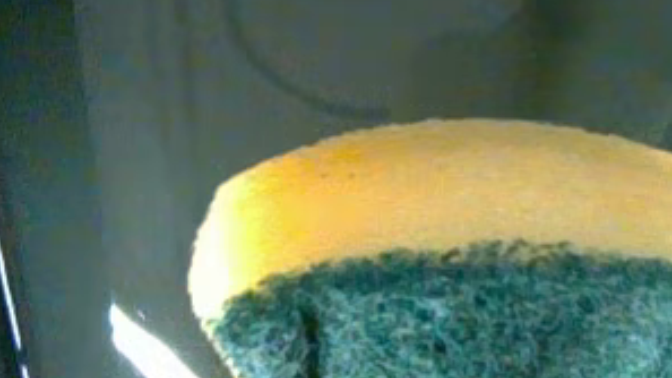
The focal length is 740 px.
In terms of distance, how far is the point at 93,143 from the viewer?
0.136 meters

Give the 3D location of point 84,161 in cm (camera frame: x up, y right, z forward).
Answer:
(0.4, -4.3, 13.8)

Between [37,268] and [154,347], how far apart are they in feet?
0.086

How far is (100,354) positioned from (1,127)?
47mm

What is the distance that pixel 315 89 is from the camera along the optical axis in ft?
0.390

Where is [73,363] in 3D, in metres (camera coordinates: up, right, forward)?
(-0.035, -0.052, 0.157)

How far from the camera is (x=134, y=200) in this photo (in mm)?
138

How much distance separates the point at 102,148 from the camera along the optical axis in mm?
136

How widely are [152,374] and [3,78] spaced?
6.0 cm

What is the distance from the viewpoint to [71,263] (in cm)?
14.8

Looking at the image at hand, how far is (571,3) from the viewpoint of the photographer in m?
0.101

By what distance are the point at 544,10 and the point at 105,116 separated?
0.076m

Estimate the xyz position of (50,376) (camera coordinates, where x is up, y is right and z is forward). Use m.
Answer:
(-0.038, -0.057, 0.158)

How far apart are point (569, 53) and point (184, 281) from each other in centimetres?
8.0

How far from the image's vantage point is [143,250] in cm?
14.1

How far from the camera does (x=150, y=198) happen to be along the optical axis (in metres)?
0.137

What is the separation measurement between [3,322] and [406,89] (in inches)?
3.61

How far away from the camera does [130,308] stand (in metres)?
0.147
